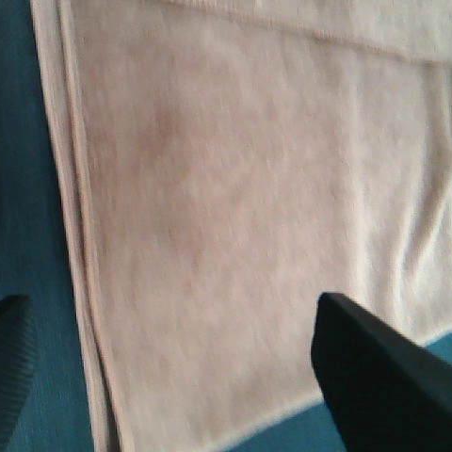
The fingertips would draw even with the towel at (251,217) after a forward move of 10.3 cm.
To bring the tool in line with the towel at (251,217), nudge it right.
